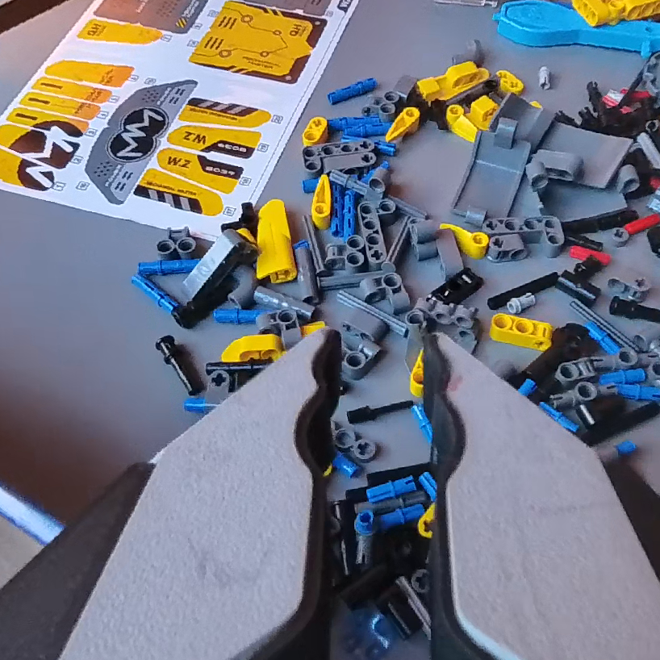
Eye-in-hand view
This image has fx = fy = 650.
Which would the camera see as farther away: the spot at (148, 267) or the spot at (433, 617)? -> The spot at (148, 267)
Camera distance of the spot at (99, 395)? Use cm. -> 23.8 cm
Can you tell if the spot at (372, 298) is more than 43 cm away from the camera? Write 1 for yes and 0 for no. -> 0
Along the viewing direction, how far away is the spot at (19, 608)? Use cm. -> 7.3 cm
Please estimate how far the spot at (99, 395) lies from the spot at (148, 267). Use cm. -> 5.4 cm
